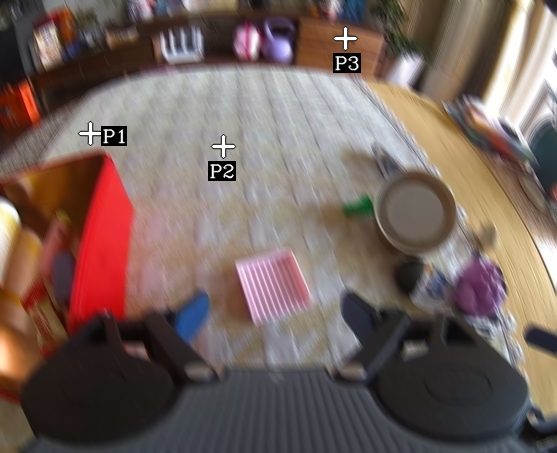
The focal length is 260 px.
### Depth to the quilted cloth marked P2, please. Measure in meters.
0.269

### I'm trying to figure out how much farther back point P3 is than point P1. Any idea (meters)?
0.853

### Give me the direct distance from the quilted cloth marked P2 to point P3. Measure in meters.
1.389

